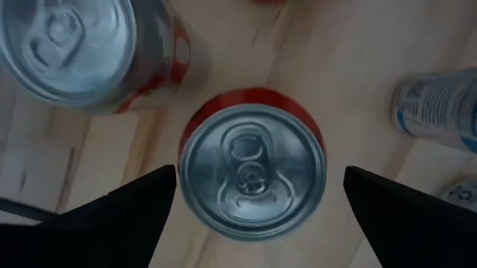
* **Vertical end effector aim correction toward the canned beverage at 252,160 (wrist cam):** up
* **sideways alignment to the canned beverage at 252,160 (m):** 0.005 to the left
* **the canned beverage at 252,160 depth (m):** 0.097
